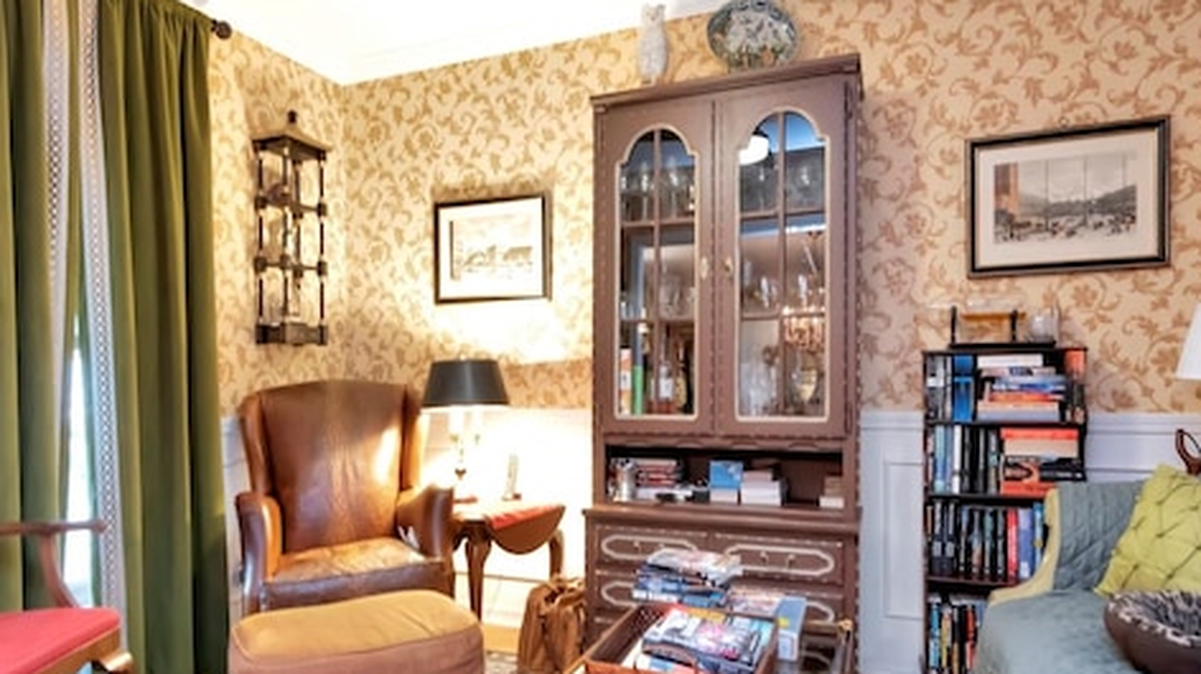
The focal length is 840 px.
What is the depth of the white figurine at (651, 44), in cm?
317.8
